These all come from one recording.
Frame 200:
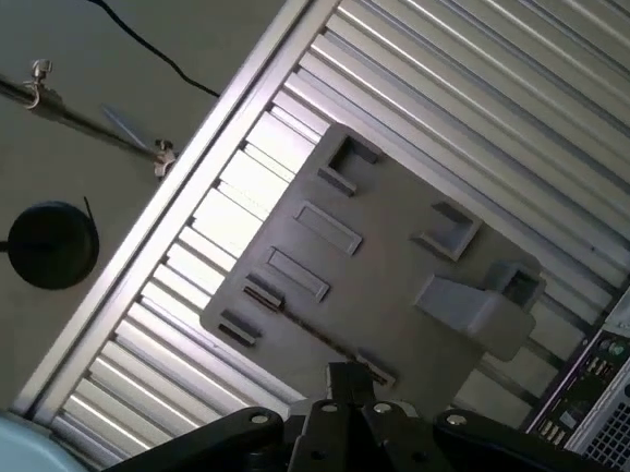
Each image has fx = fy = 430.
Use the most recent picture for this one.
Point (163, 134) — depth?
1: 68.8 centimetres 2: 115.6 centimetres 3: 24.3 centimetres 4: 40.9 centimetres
2
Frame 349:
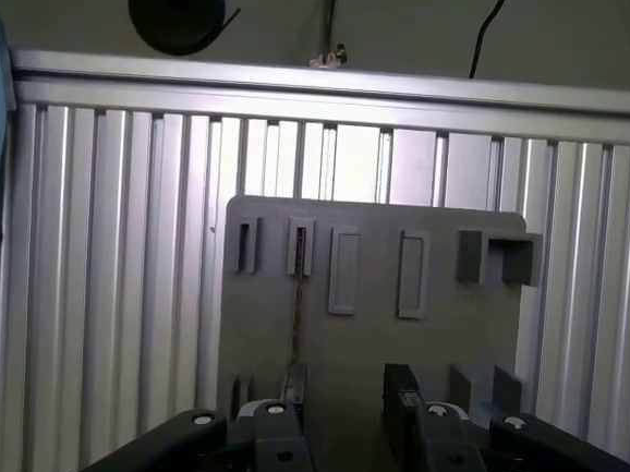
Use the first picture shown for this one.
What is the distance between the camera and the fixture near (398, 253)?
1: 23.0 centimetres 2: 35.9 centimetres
2
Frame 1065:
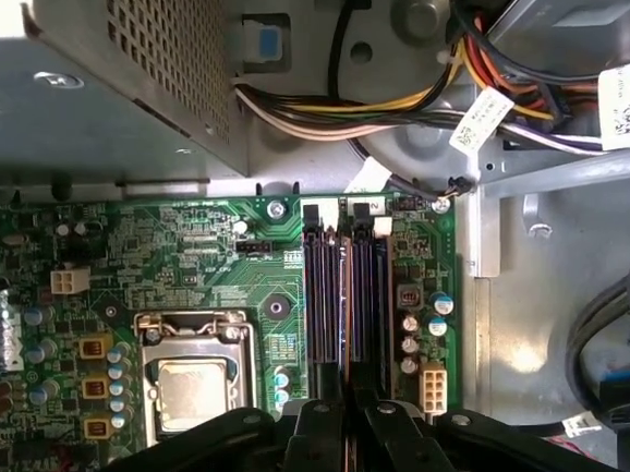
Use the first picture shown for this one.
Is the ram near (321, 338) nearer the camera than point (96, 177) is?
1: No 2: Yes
2
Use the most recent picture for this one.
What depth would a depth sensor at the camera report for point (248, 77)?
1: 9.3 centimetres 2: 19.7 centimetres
2
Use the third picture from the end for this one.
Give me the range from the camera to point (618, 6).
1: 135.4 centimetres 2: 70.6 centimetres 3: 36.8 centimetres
3
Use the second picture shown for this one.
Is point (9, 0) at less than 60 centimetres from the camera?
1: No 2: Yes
1
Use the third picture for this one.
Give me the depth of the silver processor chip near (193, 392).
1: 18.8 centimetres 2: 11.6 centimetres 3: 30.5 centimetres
1
